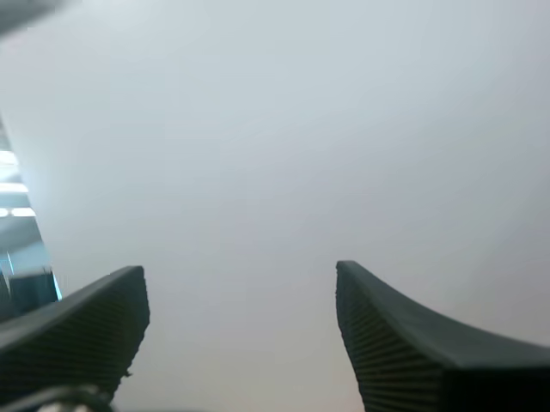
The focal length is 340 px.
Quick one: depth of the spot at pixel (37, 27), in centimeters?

The camera is 54.5 centimeters from the spot at pixel (37, 27).

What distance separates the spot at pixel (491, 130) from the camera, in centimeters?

44.5 centimeters from the camera.

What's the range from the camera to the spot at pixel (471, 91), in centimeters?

44.7 centimeters or so.

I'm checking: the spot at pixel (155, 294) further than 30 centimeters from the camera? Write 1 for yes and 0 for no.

1

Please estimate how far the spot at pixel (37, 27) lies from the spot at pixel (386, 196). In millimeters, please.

Best guess: 622 millimeters.

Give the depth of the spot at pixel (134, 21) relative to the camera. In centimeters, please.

Roughly 51.7 centimeters.

